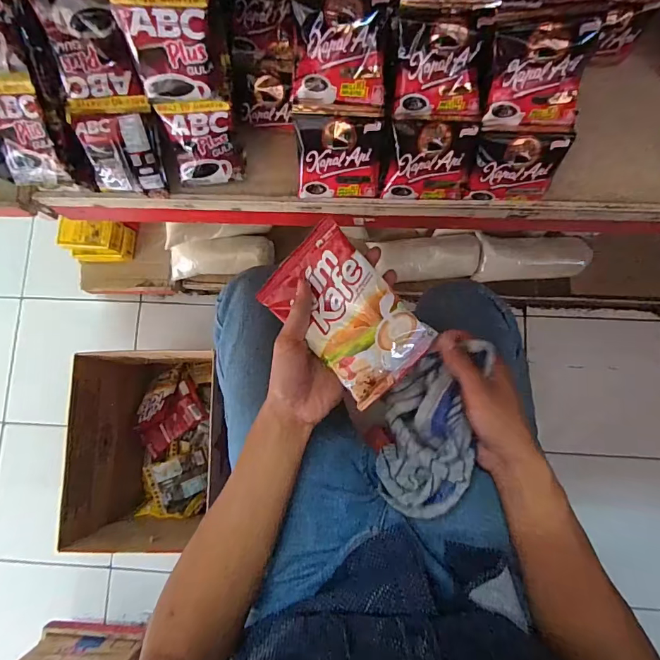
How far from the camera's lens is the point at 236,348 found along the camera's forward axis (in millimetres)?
474

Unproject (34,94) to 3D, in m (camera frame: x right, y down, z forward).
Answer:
(-0.291, -0.233, 0.413)

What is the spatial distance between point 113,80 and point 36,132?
10.6cm

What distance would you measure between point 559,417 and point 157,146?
0.94m

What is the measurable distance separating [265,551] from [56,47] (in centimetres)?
50.3

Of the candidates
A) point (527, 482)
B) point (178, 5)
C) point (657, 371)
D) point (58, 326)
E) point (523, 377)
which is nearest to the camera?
point (178, 5)

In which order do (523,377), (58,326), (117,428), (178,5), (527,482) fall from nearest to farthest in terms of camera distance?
(178,5) → (527,482) → (523,377) → (117,428) → (58,326)

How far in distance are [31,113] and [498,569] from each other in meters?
0.63

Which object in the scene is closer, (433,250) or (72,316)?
(433,250)

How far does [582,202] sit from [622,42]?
6.65 inches

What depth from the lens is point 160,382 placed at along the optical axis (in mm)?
917

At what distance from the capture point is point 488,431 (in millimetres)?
384

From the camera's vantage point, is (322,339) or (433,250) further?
(433,250)

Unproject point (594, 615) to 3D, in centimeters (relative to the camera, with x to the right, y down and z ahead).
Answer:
(21.7, 23.5, 34.4)

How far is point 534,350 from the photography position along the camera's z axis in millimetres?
952

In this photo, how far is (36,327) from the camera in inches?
43.09

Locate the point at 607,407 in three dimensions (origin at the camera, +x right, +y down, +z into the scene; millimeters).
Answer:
(610, 170, 921)

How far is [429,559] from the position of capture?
40.8 centimetres

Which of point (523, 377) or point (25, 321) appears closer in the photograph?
point (523, 377)

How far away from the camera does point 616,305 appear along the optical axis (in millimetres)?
922

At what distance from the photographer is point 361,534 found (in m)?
0.43

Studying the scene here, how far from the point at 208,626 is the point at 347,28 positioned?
524 millimetres

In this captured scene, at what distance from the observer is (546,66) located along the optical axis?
1.227 ft
